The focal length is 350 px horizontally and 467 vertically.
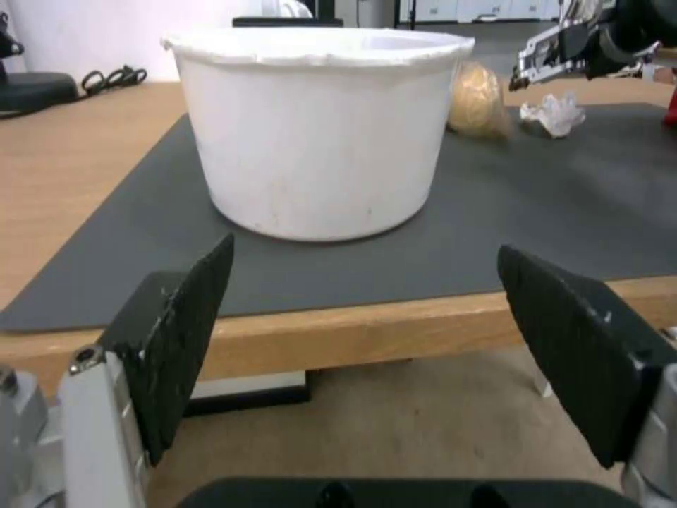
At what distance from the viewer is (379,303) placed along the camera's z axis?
198 millimetres

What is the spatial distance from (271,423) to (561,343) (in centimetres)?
112.2

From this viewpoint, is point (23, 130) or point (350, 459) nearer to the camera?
point (23, 130)

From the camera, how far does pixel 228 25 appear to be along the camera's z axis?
2.285 ft

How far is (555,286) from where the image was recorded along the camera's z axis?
96 mm

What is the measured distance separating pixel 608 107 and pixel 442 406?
82.8 cm

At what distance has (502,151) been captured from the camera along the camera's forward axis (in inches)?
15.09

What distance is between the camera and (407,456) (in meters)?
1.034

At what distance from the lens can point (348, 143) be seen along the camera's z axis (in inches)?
7.74

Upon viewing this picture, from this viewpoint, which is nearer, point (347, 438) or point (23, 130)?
point (23, 130)

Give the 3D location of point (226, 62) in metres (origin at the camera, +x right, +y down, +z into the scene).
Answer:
(-0.057, -0.074, 0.176)

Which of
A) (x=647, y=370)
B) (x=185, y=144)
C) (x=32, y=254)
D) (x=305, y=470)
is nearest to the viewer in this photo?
(x=647, y=370)

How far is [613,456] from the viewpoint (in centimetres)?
7.9

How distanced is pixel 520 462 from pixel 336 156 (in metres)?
1.126

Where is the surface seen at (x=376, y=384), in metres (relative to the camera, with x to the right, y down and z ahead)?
(0.141, 0.346, 1.221)

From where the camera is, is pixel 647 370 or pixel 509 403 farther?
pixel 509 403

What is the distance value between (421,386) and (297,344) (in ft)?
3.664

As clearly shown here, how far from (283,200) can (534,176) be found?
0.256 m

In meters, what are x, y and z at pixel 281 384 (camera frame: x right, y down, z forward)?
(-0.187, 0.330, 1.158)

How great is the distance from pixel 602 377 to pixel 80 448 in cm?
11.0

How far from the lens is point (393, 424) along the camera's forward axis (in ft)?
3.637

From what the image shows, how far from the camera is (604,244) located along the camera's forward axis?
0.792 feet

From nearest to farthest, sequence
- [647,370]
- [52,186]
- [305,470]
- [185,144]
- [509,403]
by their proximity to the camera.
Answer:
1. [647,370]
2. [52,186]
3. [185,144]
4. [305,470]
5. [509,403]
